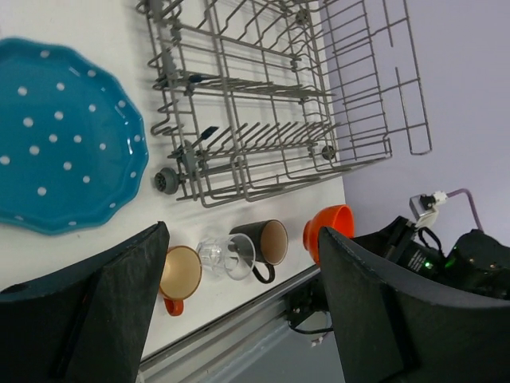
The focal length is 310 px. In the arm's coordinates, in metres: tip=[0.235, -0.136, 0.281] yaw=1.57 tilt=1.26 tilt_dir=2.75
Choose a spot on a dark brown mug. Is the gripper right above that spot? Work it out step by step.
Dark brown mug: pixel (268, 235)
Going straight down, the gripper lands at: (53, 241)
Offset right in the picture ~ 0.268 m
Offset up in the picture ~ 0.018 m
Picture right, in the arm's axes = (cos(yaw), sin(yaw)) = (cos(1.57), sin(1.57)) = (0.001, 1.000)
Picture up, in the arm's axes = (-sin(yaw), cos(yaw)) = (-1.000, 0.001)
Move = offset right * picture right + offset up * picture up = 0.268 * (0.001, 1.000) + 0.018 * (-1.000, 0.001) = (-0.018, 0.268) m
New position = tip + move = (0.235, -0.136) + (-0.018, 0.268) = (0.217, 0.132) m
Length of the move = sqrt((-0.018)**2 + 0.268**2) = 0.269 m
Lined up (within 0.02 m)? 0.269 >= 0.02, so no
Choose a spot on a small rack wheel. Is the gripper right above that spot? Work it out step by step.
Small rack wheel: pixel (167, 179)
Going straight down, the gripper lands at: (53, 241)
Offset right in the picture ~ 0.107 m
Offset up in the picture ~ 0.081 m
Picture right, in the arm's axes = (cos(yaw), sin(yaw)) = (cos(1.57), sin(1.57)) = (0.001, 1.000)
Picture up, in the arm's axes = (-sin(yaw), cos(yaw)) = (-1.000, 0.001)
Move = offset right * picture right + offset up * picture up = 0.107 * (0.001, 1.000) + 0.081 * (-1.000, 0.001) = (-0.081, 0.107) m
New position = tip + move = (0.235, -0.136) + (-0.081, 0.107) = (0.154, -0.029) m
Length of the move = sqrt((-0.081)**2 + 0.107**2) = 0.134 m
Lined up (within 0.02 m)? 0.134 >= 0.02, so no
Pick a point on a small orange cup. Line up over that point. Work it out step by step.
Small orange cup: pixel (337, 217)
Going straight down, the gripper lands at: (53, 241)
Offset right in the picture ~ 0.359 m
Offset up in the picture ~ 0.050 m
Picture right, in the arm's axes = (cos(yaw), sin(yaw)) = (cos(1.57), sin(1.57)) = (0.001, 1.000)
Picture up, in the arm's axes = (-sin(yaw), cos(yaw)) = (-1.000, 0.001)
Move = offset right * picture right + offset up * picture up = 0.359 * (0.001, 1.000) + 0.050 * (-1.000, 0.001) = (-0.050, 0.359) m
New position = tip + move = (0.235, -0.136) + (-0.050, 0.359) = (0.185, 0.223) m
Length of the move = sqrt((-0.050)**2 + 0.359**2) = 0.362 m
Already lined up (within 0.02 m)? 0.362 >= 0.02, so no
